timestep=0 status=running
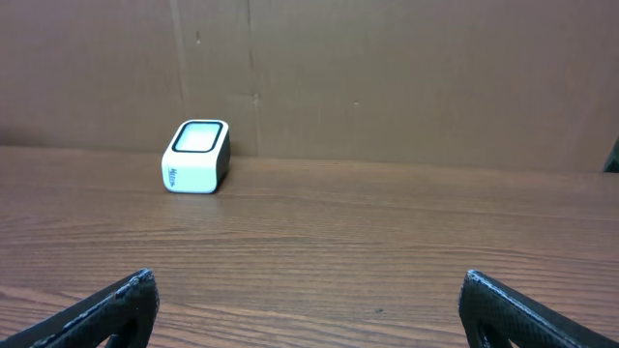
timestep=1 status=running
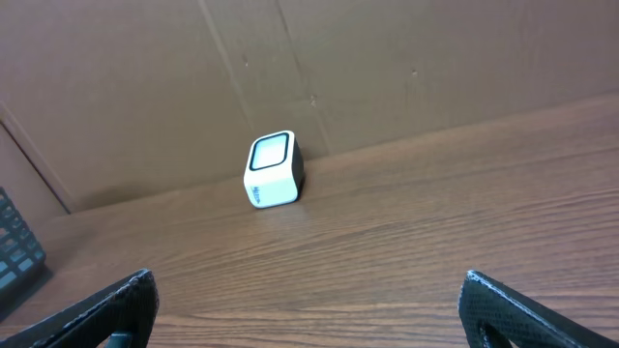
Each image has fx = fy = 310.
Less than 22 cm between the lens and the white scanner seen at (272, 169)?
no
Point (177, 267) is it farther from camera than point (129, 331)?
yes
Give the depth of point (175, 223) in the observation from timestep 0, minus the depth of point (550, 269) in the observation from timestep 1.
16.8 cm
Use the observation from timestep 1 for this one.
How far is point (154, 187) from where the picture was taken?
82.2 cm
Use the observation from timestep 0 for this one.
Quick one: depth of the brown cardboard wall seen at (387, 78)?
56.6 cm
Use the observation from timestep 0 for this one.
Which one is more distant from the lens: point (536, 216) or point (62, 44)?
point (62, 44)
